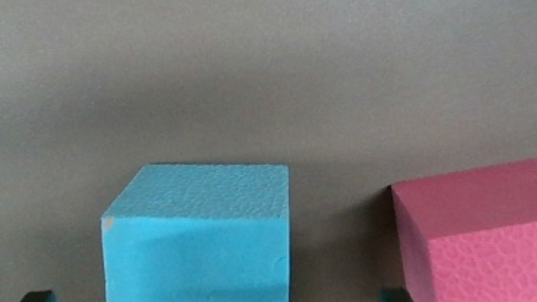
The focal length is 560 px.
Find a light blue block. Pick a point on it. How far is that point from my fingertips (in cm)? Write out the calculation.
Where the fingertips would meet: pixel (219, 298), depth ≈ 16.4 cm
Light blue block: pixel (192, 233), depth ≈ 17.1 cm
Ahead = object depth − fingertip depth = 17.1 − 16.4 = 0.7 cm
Right of the fingertips ≈ -0.9 cm
Down from the fingertips ≈ -1.7 cm
Total distance = √(ahead² + right² + down²) = √(0.7² + (-0.9)² + (-1.7)²) = 2.0 cm
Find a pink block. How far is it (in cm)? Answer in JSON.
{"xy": [517, 252], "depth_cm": 16.5}
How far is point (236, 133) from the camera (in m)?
0.22
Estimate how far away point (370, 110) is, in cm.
22.0
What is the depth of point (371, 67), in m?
0.22
